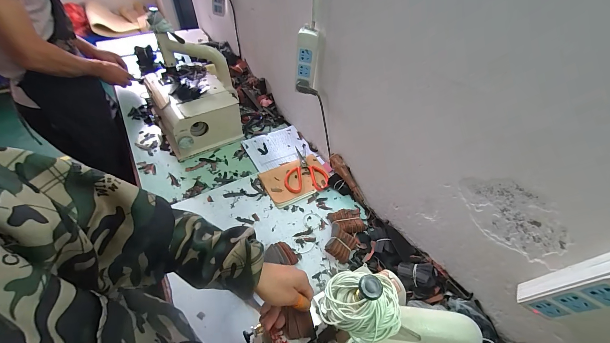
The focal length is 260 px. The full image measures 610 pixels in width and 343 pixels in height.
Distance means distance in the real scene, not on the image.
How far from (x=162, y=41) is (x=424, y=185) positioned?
34.25 inches

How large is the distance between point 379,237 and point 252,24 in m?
0.917

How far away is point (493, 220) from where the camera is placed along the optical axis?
44.1 cm

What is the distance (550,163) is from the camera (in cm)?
35.2

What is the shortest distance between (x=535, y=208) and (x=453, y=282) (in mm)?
259

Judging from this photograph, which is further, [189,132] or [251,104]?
[251,104]

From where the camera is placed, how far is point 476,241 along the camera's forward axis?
0.484 meters

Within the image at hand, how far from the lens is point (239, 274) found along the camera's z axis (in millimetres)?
353

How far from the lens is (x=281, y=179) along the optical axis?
786 mm

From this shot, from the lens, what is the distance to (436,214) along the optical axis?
54.3 centimetres

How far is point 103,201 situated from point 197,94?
1.970 ft

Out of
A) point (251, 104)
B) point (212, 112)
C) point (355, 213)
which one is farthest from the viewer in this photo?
point (251, 104)

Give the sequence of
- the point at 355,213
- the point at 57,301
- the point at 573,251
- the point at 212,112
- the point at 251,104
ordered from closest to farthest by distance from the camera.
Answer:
the point at 57,301
the point at 573,251
the point at 355,213
the point at 212,112
the point at 251,104

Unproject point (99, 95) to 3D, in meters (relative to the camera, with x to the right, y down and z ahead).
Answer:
(-0.759, -0.279, 0.951)

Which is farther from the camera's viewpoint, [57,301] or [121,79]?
[121,79]

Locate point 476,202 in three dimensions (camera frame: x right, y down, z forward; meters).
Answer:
(0.304, 0.055, 0.458)

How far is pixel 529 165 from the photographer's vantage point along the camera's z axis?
0.371 meters

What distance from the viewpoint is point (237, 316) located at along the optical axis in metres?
0.544

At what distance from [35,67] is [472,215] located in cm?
112.0

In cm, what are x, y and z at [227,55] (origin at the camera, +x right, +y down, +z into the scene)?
(-36.0, -54.0, 119.9)

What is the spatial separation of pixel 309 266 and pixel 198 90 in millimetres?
651

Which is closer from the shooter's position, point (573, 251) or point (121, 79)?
point (573, 251)

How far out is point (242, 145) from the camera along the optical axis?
90.1 centimetres
